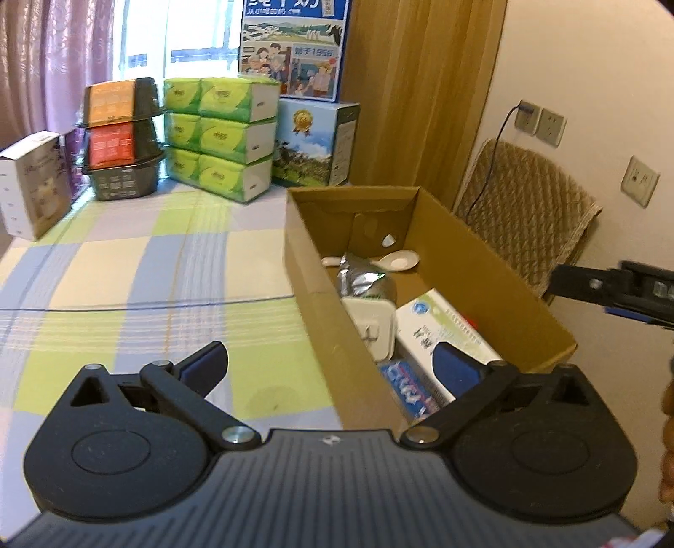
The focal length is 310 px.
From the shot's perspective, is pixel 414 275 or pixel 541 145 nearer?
pixel 414 275

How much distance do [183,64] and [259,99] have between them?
4.359 feet

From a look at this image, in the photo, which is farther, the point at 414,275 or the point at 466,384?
the point at 414,275

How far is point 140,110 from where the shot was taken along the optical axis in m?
0.485

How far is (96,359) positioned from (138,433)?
1.149 feet

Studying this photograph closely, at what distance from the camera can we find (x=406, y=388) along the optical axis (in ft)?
0.855

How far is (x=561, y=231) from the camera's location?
593 mm

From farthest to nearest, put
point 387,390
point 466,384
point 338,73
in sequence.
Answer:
1. point 338,73
2. point 387,390
3. point 466,384

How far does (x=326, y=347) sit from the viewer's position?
303 millimetres

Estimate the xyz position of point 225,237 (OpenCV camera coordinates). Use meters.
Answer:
(-0.182, -0.052, 0.520)

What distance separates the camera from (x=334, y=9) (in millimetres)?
471

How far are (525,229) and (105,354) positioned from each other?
0.900 m

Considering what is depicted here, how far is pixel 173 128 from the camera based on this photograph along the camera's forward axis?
1.944 feet

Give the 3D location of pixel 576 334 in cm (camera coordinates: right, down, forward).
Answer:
(64.2, 17.5, 62.2)

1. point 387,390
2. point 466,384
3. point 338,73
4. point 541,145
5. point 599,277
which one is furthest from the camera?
point 541,145

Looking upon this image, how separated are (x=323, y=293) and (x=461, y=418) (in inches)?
8.84

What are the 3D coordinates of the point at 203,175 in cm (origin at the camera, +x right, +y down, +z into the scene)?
(-27.4, -19.8, 61.8)

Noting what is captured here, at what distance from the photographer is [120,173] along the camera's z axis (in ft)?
1.740

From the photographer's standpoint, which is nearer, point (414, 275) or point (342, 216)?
point (342, 216)

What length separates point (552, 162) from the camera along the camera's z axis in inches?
24.17

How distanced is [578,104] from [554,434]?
2.840 feet

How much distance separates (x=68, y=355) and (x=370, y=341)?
1.213 ft

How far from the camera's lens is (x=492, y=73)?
2.490 ft
